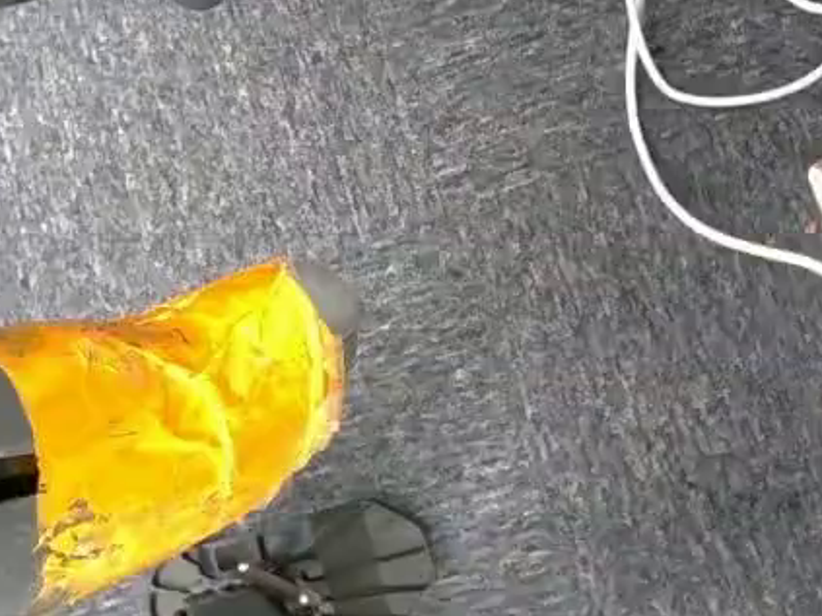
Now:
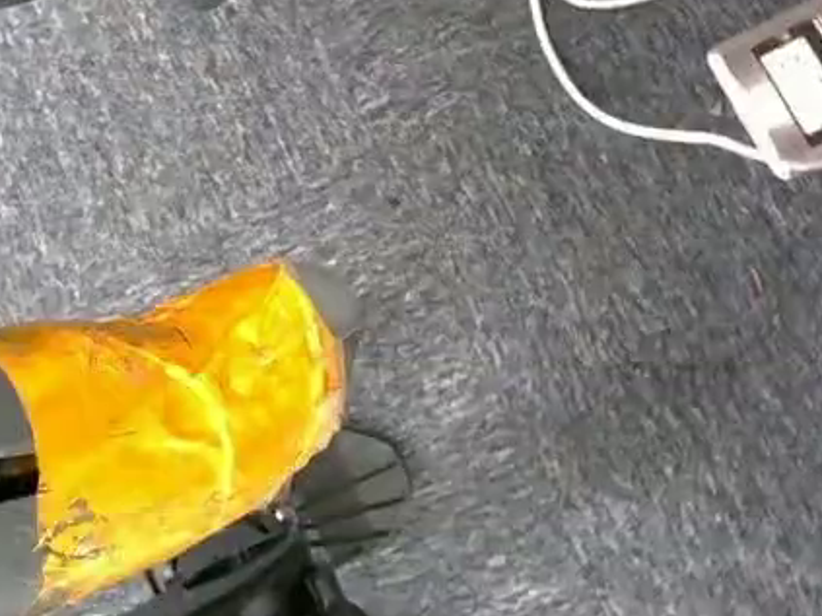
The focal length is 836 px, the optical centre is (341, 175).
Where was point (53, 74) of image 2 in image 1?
[131, 95]
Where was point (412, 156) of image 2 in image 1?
[483, 230]
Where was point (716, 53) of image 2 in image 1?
[817, 168]
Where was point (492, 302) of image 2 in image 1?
[546, 394]
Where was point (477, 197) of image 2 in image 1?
[544, 282]
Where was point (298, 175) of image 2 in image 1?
[361, 232]
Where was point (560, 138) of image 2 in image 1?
[639, 235]
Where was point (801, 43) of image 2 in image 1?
out of view
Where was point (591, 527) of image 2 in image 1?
out of view
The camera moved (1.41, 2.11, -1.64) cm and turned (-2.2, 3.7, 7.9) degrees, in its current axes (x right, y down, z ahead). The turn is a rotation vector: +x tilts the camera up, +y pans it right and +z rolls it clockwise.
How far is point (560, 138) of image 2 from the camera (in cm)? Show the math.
Same point in image 1: (639, 235)
Lens distortion: small
Corrected for the turn = (639, 235) rotated by (2.2, -3.7, -7.9) degrees = (582, 165)
Disparity in y = 165 - 138 = 27 px
Pixels from centre = 165 - 175 = -10 px
Depth = (focal length · move down - pixels from centre · move ahead) / disparity = (836 · 2.11 - (-10) · (-1.64)) / 27 = (1763.96 - 16.4) / 27 = 1747.56 / 27 = 64.7 cm
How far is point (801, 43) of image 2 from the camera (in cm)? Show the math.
Same point in image 1: out of view, so can't triangulate
Depth ≈ 61.4 cm
